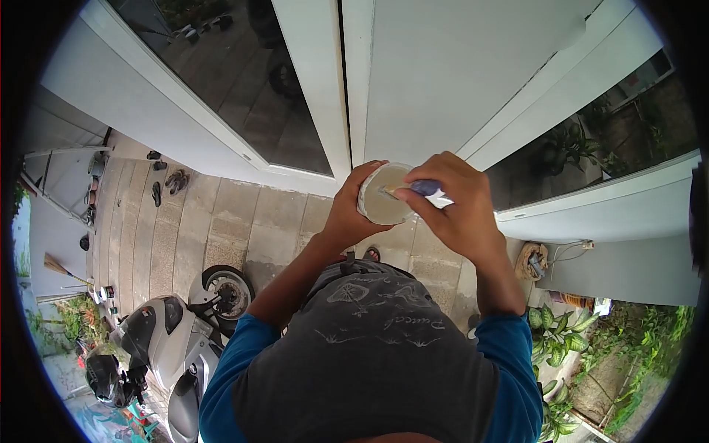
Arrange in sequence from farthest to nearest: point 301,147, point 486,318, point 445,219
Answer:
point 301,147 > point 486,318 > point 445,219

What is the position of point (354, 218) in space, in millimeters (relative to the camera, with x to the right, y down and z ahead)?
(-10, -2, 337)

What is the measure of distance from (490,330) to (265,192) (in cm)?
161.0

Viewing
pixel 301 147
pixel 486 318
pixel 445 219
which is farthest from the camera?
pixel 301 147

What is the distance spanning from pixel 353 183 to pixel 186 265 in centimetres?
187.2

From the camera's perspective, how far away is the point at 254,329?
31.8 cm

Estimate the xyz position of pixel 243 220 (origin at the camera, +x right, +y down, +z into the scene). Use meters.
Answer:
(-0.868, 0.003, 1.535)

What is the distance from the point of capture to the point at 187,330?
78.3 cm

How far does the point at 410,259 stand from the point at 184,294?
6.333 feet

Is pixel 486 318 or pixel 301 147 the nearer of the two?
pixel 486 318

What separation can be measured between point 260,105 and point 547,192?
265.9cm

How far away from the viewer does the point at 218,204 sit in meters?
1.522

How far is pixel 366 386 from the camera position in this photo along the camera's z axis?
176mm

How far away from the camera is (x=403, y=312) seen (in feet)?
0.939

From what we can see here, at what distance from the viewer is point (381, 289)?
1.182ft

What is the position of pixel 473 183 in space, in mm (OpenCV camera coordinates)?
(105, -34, 193)

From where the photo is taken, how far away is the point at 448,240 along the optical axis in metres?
0.227

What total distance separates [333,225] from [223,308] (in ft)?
4.096

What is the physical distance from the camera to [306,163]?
158.8 centimetres

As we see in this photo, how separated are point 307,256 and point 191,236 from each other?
1733mm

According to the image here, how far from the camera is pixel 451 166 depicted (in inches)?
8.37

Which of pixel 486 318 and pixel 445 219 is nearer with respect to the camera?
pixel 445 219
